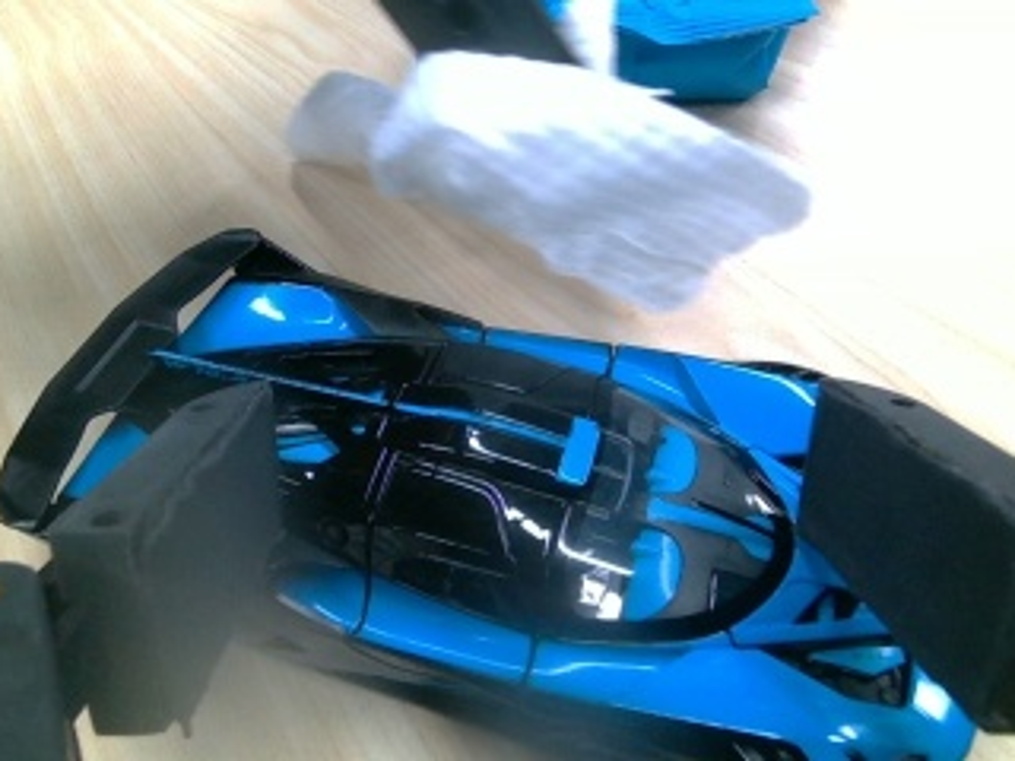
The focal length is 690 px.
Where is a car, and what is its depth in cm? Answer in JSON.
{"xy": [534, 550], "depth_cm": 9.3}
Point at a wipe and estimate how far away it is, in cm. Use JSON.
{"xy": [518, 141], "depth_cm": 11.1}
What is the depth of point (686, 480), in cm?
10.3
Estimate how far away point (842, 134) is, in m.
0.205
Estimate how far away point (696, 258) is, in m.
0.124
